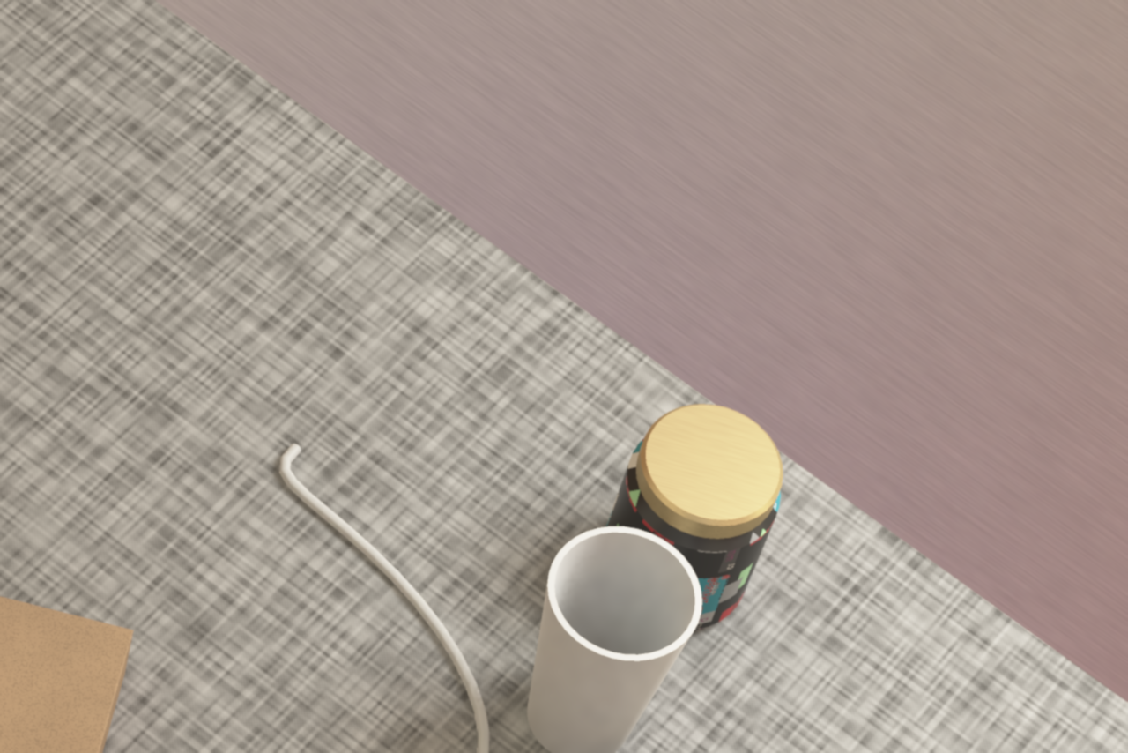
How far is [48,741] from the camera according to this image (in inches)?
77.15

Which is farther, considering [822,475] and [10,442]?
[822,475]

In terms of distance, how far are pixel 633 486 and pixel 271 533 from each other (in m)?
0.178

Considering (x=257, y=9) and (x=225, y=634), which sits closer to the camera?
(x=225, y=634)

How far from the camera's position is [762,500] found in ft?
6.685

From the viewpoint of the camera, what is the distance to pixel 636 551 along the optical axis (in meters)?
2.005

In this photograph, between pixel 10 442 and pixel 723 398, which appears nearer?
pixel 10 442

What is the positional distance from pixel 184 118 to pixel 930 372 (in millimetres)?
1202

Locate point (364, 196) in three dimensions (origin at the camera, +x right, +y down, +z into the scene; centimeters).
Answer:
(-10.1, -9.1, 221.8)

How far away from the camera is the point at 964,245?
3401 millimetres

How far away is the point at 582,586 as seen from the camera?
202.1 centimetres

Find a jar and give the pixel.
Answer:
(705, 496)

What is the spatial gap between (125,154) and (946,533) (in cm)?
117.5

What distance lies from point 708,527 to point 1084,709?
0.227 m

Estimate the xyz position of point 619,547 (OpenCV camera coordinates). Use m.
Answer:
(0.026, 0.078, 2.004)

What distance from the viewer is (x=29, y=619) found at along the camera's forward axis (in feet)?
6.540

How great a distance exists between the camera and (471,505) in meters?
2.124

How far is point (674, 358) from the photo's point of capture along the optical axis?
3.287 metres
